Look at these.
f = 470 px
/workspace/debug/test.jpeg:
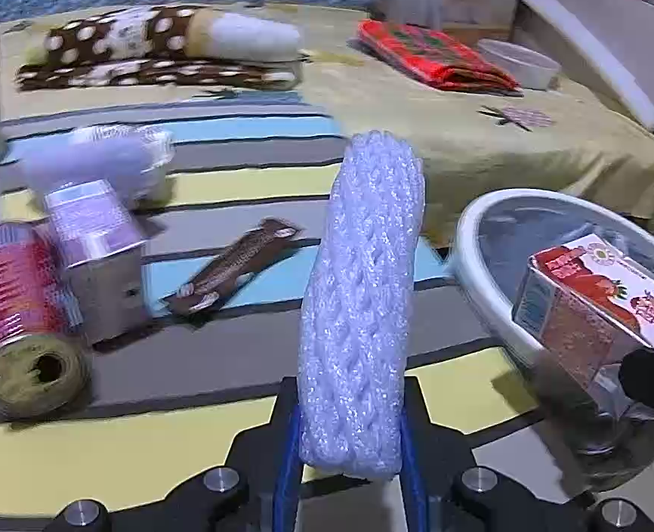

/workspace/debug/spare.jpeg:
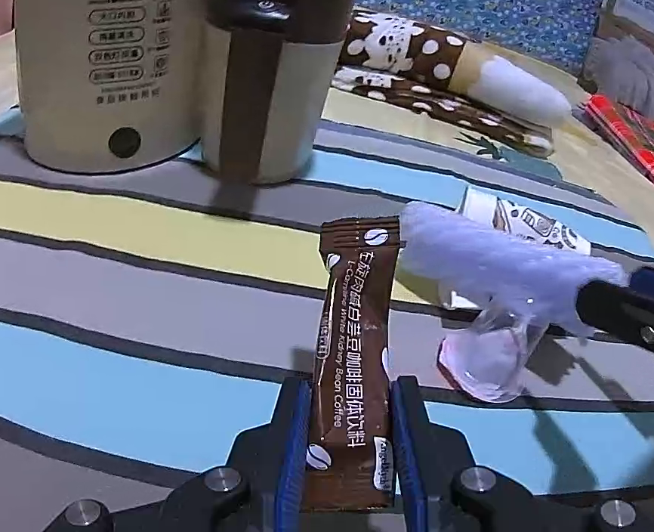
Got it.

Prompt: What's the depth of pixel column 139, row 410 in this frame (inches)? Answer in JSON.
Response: {"answer_in": 6}

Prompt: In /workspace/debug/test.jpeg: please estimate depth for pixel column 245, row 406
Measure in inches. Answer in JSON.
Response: {"answer_in": 8}

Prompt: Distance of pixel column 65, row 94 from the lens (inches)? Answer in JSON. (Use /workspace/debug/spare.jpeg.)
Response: {"answer_in": 9}

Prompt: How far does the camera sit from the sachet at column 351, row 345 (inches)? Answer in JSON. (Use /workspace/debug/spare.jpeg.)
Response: {"answer_in": 5}

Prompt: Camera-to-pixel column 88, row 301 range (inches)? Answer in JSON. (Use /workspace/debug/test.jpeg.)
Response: {"answer_in": 7}

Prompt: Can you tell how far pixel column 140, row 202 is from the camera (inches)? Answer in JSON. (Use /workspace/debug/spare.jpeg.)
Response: {"answer_in": 10}

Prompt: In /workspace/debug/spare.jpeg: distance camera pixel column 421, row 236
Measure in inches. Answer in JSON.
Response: {"answer_in": 9}

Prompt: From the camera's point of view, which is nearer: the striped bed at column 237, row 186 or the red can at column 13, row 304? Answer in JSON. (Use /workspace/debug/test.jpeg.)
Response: {"answer": "red can"}

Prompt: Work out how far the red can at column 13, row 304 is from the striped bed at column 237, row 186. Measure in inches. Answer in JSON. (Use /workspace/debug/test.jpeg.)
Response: {"answer_in": 8}

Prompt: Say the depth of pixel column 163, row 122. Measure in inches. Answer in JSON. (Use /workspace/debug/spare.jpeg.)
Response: {"answer_in": 10}

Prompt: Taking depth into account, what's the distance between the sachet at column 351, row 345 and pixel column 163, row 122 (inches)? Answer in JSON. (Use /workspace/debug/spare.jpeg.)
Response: {"answer_in": 8}

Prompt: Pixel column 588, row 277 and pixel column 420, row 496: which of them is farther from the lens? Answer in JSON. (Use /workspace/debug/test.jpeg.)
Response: {"answer": "pixel column 588, row 277"}

